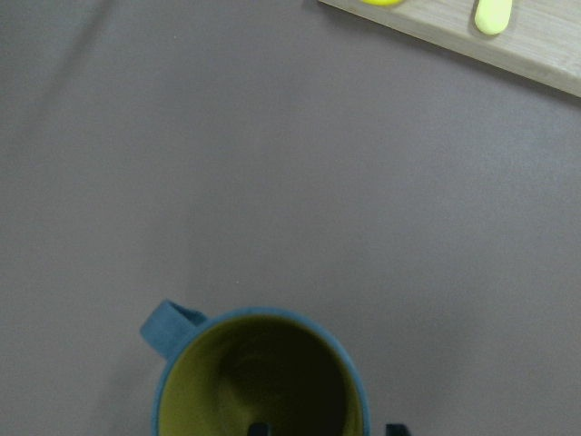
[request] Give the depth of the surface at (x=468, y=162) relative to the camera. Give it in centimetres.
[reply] Close to 28 centimetres.
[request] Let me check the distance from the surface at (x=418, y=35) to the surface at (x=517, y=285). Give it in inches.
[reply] It's about 7 inches.
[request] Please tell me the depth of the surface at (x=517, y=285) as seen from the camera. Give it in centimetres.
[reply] The camera is 26 centimetres from the surface at (x=517, y=285).
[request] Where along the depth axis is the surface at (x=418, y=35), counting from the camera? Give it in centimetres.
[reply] About 30 centimetres from the camera.
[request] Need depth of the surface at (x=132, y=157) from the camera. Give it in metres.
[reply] The surface at (x=132, y=157) sits about 0.30 metres away.
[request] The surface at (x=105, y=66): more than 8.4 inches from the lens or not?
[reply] yes
